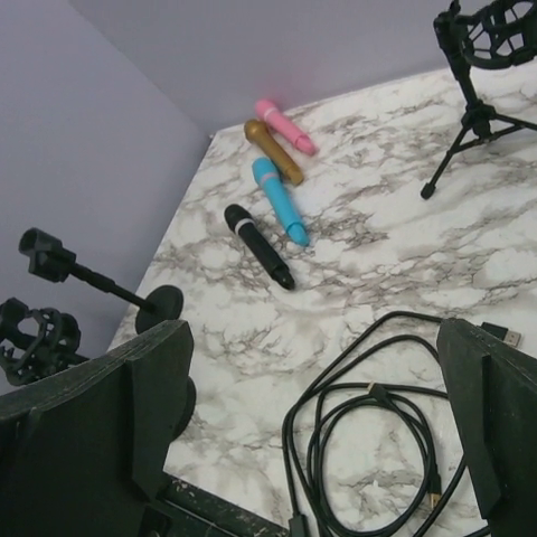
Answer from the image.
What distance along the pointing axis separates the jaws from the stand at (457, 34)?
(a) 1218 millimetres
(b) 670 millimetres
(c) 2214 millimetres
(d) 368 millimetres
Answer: d
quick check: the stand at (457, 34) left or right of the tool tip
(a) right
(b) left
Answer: a
